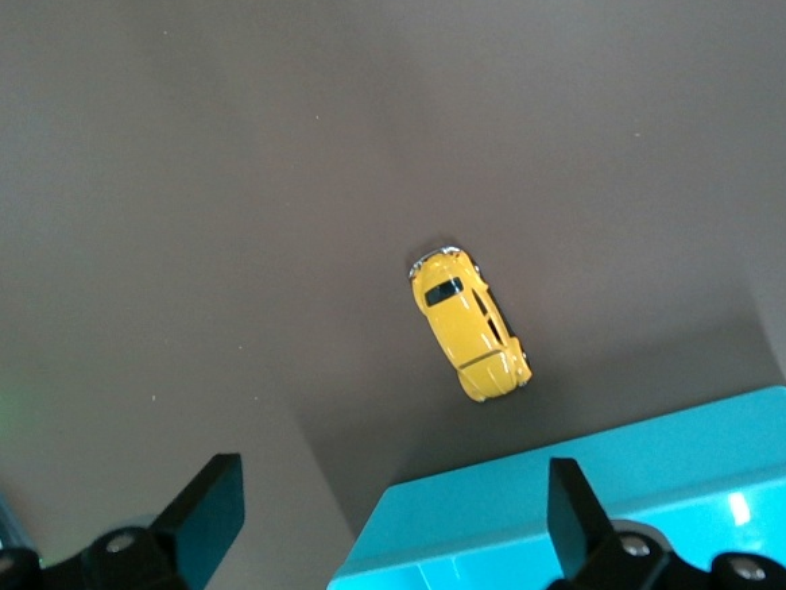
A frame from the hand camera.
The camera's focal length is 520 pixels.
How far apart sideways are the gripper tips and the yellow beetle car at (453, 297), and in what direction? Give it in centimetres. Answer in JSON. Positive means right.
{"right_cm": 2.4}
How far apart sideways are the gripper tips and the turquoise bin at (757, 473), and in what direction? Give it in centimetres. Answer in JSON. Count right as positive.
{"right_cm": 17.8}
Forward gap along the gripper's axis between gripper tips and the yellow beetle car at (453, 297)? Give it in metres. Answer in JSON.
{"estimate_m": 0.171}
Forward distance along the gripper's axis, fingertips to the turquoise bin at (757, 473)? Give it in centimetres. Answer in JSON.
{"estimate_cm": 9.5}
